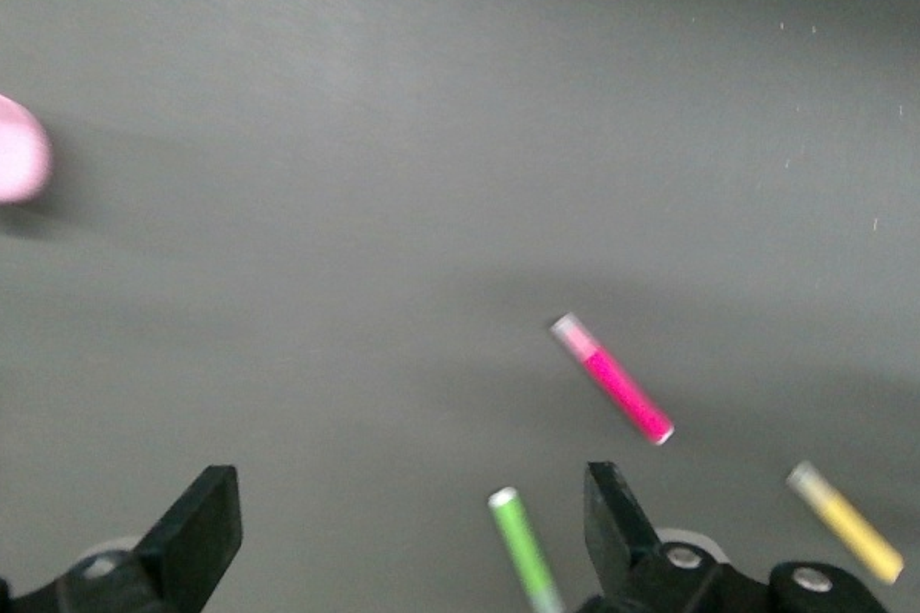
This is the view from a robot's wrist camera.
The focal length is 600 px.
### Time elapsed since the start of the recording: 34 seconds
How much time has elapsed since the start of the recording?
34 seconds

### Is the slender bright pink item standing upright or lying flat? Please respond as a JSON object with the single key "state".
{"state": "lying flat"}

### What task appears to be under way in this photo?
Picking up small coloured tubes

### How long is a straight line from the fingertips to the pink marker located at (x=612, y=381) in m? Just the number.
0.335

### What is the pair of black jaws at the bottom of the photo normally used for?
Gripping objects

